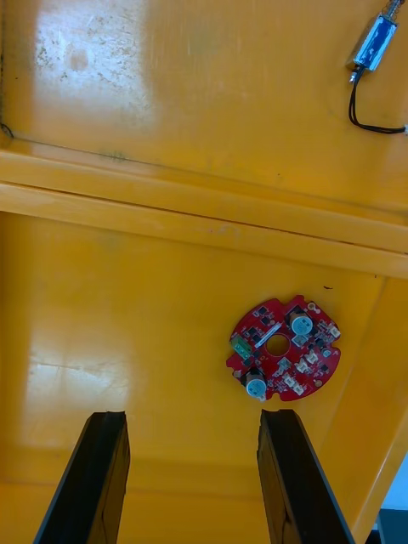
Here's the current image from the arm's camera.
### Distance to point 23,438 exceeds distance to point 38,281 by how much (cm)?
4.7

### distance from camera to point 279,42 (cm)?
21.6

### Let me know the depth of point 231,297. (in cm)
27.0

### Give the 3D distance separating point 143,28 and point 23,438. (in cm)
34.7

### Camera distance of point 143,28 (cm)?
20.9

